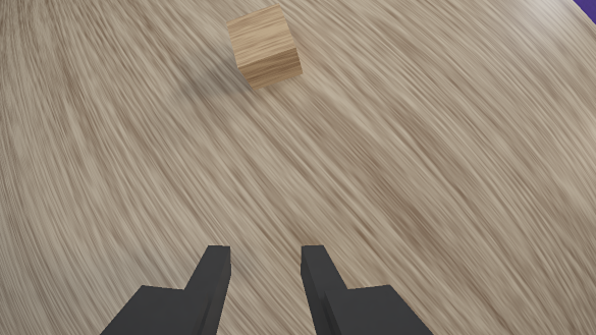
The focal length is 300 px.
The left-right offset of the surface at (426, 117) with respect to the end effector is 8.8 cm right.
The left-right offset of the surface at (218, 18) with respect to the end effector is 3.3 cm left.
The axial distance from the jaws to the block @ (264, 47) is 2.2 cm.
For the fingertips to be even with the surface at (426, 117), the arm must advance 2.5 cm.
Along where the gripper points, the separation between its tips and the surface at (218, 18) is 7.1 cm.
